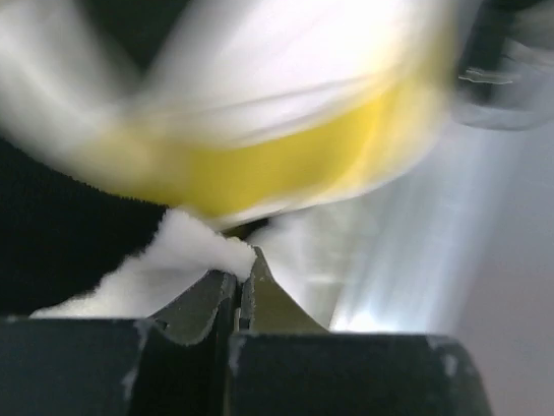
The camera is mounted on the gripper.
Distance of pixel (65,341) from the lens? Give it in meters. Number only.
0.032
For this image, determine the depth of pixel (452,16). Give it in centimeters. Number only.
31.1
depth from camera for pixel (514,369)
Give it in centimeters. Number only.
37.5
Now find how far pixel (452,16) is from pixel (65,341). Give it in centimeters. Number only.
35.6
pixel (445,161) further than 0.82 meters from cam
No
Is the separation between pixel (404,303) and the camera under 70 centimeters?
Yes
